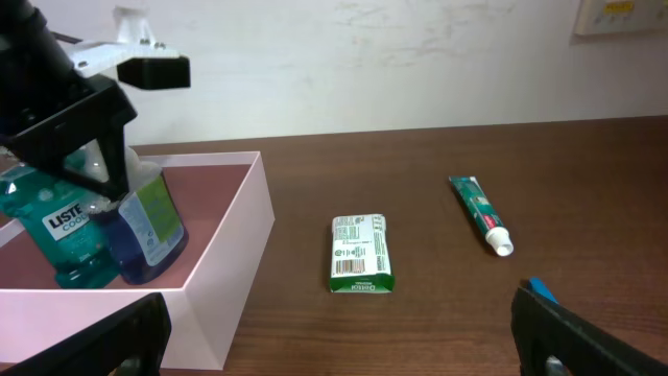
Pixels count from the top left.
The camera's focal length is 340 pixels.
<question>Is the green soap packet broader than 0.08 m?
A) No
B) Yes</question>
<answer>A</answer>
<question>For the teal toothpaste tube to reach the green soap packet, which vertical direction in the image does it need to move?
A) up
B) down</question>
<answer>B</answer>
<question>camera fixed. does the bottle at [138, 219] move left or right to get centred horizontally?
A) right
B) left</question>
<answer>A</answer>
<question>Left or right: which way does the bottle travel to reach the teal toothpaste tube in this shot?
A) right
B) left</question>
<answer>A</answer>
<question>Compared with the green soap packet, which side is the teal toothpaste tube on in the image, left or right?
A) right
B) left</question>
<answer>A</answer>
